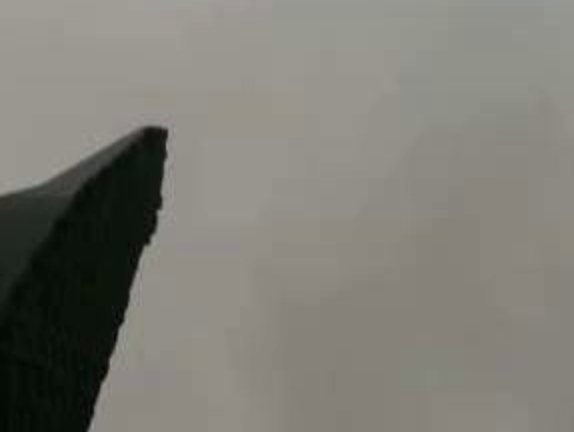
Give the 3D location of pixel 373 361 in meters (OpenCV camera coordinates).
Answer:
(0.066, 0.082, 0.493)

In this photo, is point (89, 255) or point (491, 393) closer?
point (89, 255)

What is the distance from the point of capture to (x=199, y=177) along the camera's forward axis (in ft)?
1.554

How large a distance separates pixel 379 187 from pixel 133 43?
0.604ft

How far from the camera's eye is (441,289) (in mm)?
468

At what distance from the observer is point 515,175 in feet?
1.428

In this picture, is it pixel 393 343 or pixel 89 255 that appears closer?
pixel 89 255

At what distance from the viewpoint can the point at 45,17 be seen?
46.0 centimetres

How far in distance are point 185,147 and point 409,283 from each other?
176 millimetres

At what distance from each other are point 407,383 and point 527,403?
0.091 m

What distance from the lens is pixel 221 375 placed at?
0.516 meters

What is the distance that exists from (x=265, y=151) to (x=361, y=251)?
8.7 cm

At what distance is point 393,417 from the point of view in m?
0.504

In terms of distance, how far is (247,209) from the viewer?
0.474 meters

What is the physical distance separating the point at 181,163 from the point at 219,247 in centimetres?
5.3

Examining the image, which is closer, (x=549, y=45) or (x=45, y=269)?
(x=45, y=269)

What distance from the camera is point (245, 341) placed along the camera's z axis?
1.656 ft

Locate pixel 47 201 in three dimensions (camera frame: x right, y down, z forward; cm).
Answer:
(-3.5, -0.2, 10.1)

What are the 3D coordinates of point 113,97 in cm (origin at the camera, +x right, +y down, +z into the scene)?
(-11.9, -6.3, 46.8)

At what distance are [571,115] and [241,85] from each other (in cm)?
22.4

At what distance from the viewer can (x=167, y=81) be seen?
0.458 metres
